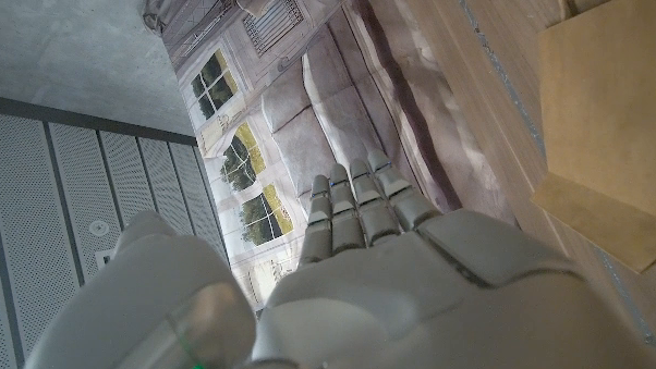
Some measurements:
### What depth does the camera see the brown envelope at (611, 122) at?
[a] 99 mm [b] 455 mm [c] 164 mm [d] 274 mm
[c]

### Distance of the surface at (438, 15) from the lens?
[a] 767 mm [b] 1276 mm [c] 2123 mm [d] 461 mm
[d]

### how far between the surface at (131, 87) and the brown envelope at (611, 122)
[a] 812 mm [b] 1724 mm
[b]

